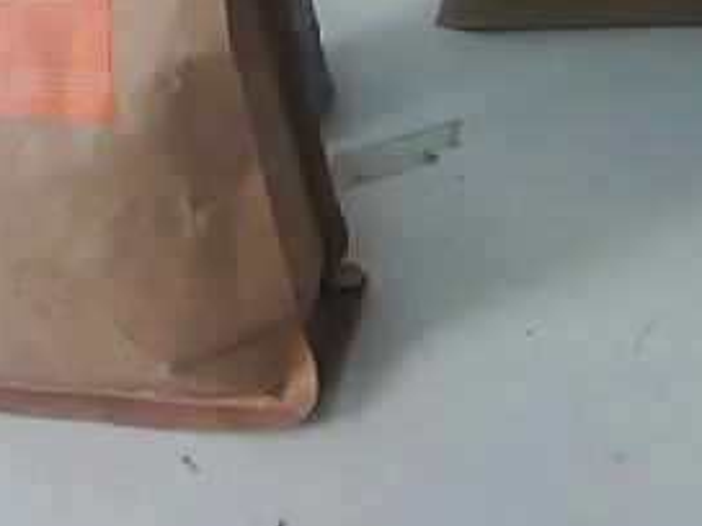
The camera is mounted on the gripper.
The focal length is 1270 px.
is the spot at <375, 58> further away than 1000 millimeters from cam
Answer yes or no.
No
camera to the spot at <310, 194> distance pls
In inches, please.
12.7 inches
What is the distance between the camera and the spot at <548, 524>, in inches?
11.5 inches
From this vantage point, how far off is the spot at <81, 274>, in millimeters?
302 millimeters
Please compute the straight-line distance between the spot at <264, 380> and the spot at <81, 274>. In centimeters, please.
5.6 centimeters
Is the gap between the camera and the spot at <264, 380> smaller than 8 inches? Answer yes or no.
No
